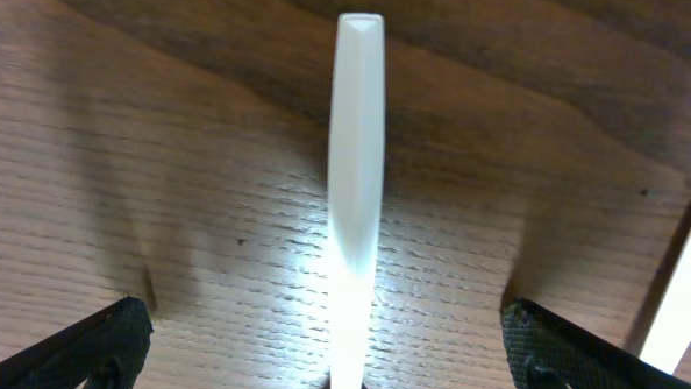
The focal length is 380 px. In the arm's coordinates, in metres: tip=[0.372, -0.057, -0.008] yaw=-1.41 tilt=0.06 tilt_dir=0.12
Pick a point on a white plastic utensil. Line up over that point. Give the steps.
White plastic utensil: pixel (358, 117)
Spot straight below the gripper: (317, 310)
Offset right in the image ≈ 0.008 m
Offset up in the image ≈ 0.051 m
Image right, in the arm's axes = (cos(yaw), sin(yaw)) = (cos(-1.41), sin(-1.41)) = (0.160, -0.987)
Image up, in the arm's axes = (-sin(yaw), cos(yaw)) = (0.987, 0.160)
Move = offset right × image right + offset up × image up = 0.008 × (0.160, -0.987) + 0.051 × (0.987, 0.160) = (0.052, 0.000) m
Target = tip + move = (0.372, -0.057) + (0.052, 0.000) = (0.424, -0.057) m
Distance to move = √(0.052² + 0.000²) = 0.052 m
Lined up before the move (within 0.02 m)? 0.052 ≥ 0.02, so no
